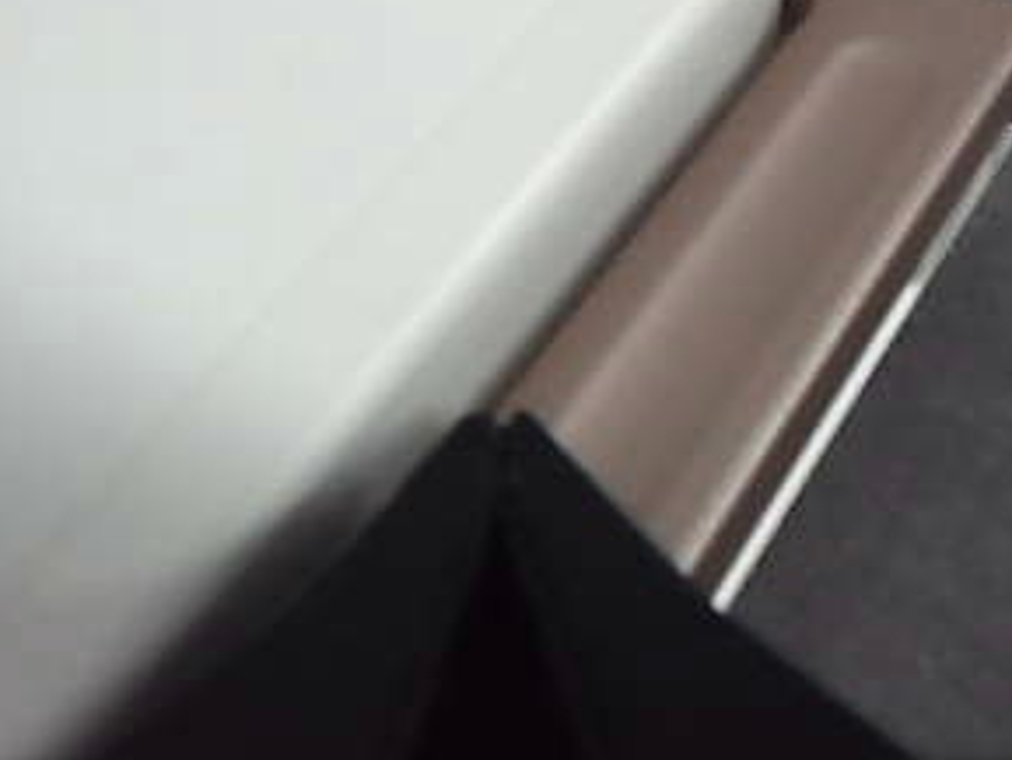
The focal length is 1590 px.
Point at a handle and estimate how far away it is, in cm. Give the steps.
Pixel: (803, 257)
Endpoints: (692, 151), (905, 310)
Size in the image = √((905 - 692)² + (310 - 151)²) = 266 px
Physical size ≈ 2.7 cm
Distance = focal length · physical size / size in the image = 1590 · 2.7 / 266 = 16.1 cm
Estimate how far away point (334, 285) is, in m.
0.138
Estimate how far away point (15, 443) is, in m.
0.128
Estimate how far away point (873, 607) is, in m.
0.333
